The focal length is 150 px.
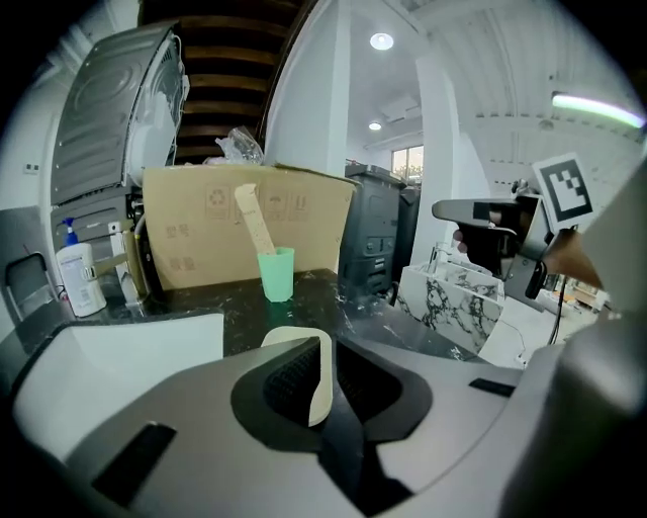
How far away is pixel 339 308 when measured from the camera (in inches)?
10.90

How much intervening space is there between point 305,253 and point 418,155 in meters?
5.75

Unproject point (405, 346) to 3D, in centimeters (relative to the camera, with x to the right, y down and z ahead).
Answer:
(11.5, 12.3, 18.5)

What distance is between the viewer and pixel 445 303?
1.691ft

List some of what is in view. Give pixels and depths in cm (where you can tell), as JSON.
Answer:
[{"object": "soap bottle", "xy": [80, 278]}, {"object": "cream soap dish", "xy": [326, 374]}, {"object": "green cup", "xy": [275, 274], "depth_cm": 25.9}]

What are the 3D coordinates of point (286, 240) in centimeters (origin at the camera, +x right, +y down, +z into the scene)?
(-9.4, -5.0, 37.0)

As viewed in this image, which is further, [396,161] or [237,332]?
[396,161]

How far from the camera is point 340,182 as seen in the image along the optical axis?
375 millimetres

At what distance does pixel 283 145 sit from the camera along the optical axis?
1.05m

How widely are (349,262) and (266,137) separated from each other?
180.5cm

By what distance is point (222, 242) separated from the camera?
11.65 inches

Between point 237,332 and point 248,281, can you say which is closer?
point 237,332

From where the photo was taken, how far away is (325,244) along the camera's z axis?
1.458 feet

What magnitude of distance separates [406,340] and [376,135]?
6.20 m

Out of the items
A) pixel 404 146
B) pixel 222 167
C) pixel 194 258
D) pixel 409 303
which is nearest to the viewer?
pixel 222 167

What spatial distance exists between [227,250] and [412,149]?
607.5cm

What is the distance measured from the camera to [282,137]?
3.498 feet

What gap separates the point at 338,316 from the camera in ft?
0.83
